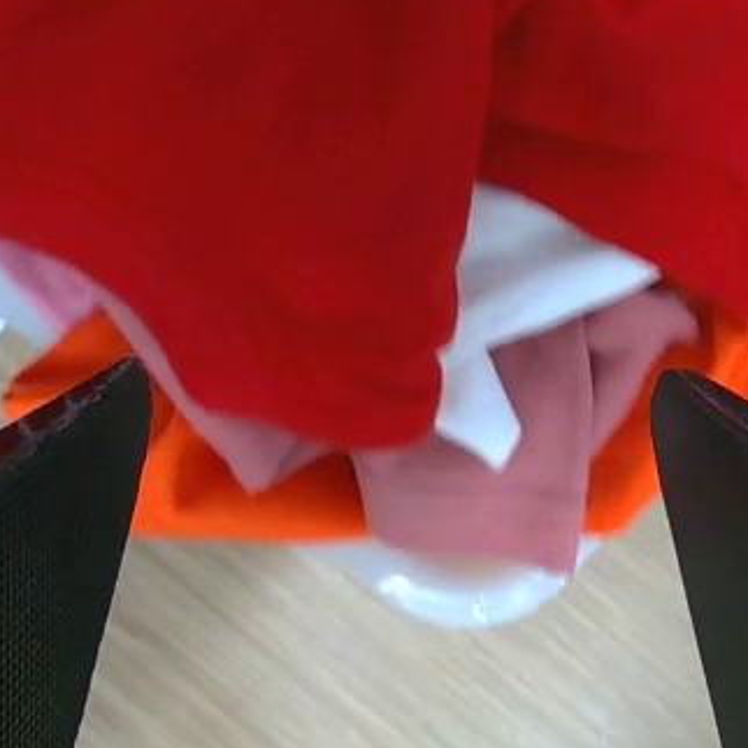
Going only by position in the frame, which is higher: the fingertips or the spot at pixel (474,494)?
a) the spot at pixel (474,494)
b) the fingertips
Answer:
b)
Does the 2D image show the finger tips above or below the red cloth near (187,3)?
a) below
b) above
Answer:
a)
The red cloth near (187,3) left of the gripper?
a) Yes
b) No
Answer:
a)
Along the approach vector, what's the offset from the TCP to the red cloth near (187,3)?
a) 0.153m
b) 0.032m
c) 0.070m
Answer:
c)
